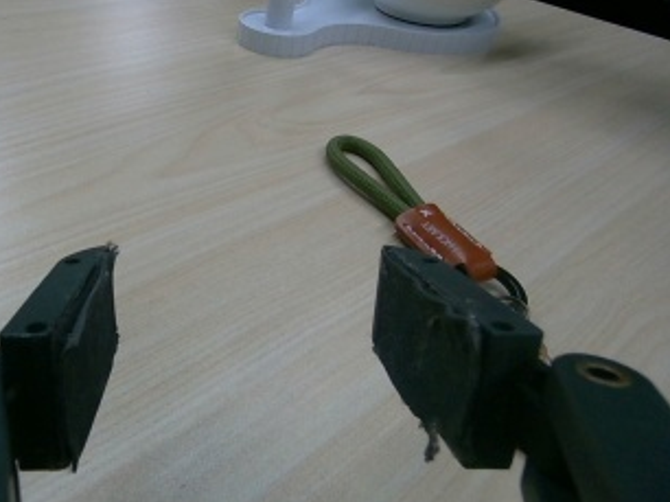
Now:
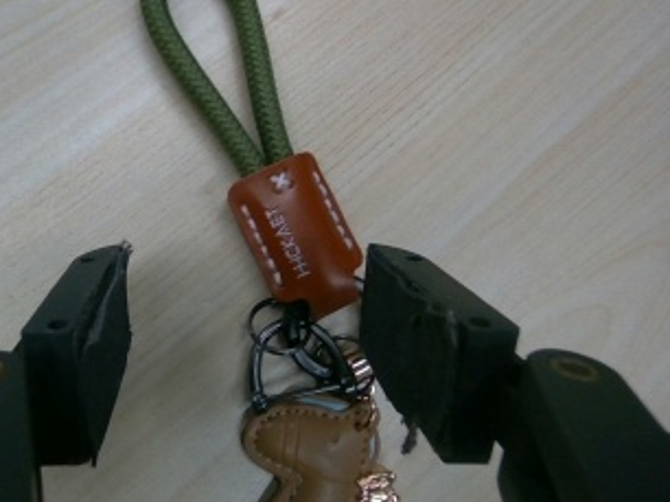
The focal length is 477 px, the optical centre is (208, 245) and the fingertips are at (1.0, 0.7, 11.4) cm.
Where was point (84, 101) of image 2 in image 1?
[301, 191]
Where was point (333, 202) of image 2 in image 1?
[461, 228]
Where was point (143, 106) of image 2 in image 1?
[333, 195]
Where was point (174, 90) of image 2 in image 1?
[348, 190]
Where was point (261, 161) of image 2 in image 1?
[409, 211]
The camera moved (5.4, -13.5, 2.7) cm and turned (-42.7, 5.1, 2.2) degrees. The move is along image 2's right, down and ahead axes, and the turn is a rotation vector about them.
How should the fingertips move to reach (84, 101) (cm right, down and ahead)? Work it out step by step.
Match in image 1: (301, 191)
Lens distortion: small
With the camera's turn undone = (301, 191) rotated by (42.7, -5.1, -2.2) degrees = (279, -306)
Disparity in y = -306 - 101 = -407 px
Pixels from centre = -306 - 245 = -551 px
Depth = (focal length · move down - pixels from centre · move ahead) / disparity = (477 · (-13.5) - (-551) · 2.7) / (-407) = (-6439.5 - (-1487.7)) / (-407) = -4951.8 / (-407) = 12.2 cm
Right of the camera = (x - centre x) · depth / focal length = (84 - 208) · 12.2 / 477 = -3.2 cm
Down from the camera = (y - centre y) · depth / focal length = (101 - 245) · 12.2 / 477 = -3.7 cm
From the fingertips = (right, down, depth) - fingertips = (-3.2, -3.7, 12.2) - (1.0, 0.7, 11.4) = (-4.2, -4.4, 0.8) cm
Would closing now pinch that exact spot? no
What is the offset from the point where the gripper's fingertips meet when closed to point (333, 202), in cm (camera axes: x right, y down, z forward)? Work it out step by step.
Match in image 1: (461, 228)
Lens distortion: small
With the camera's turn undone = (461, 228) rotated by (42.7, -5.1, -2.2) degrees = (486, -228)
Disparity in y = -228 - 202 = -430 px
Pixels from centre = -228 - 245 = -473 px
Depth = (focal length · move down - pixels from centre · move ahead) / disparity = (477 · (-13.5) - (-473) · 2.7) / (-430) = (-6439.5 - (-1277.1)) / (-430) = -5162.4 / (-430) = 12.0 cm
Right of the camera = (x - centre x) · depth / focal length = (333 - 208) · 12.0 / 477 = 3.1 cm
Down from the camera = (y - centre y) · depth / focal length = (202 - 245) · 12.0 / 477 = -1.1 cm
From the fingertips = (right, down, depth) - fingertips = (3.1, -1.1, 12.0) - (1.0, 0.7, 11.4) = (2.1, -1.8, 0.6) cm
Would closing now pinch that exact spot? maybe
